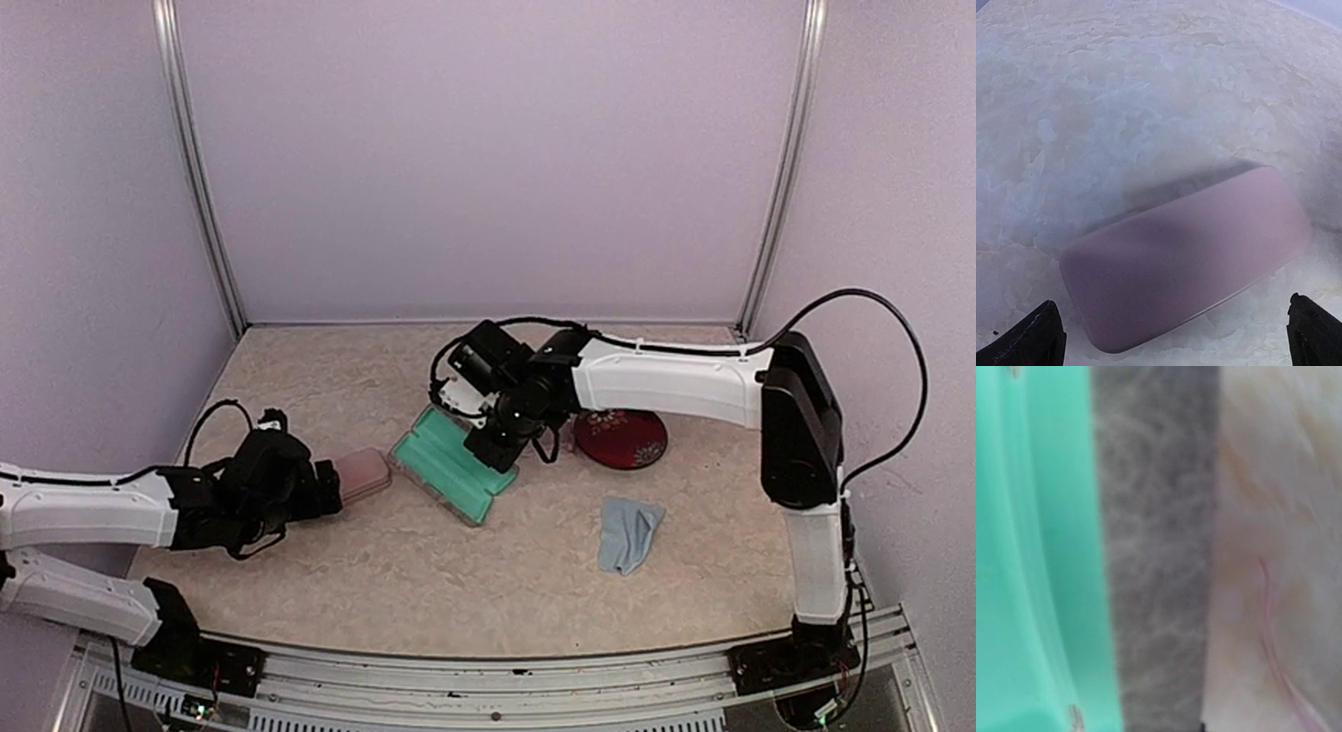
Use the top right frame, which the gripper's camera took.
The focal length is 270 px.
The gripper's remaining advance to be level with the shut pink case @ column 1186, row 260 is 51 mm.
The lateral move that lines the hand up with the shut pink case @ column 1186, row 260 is 7 mm right.
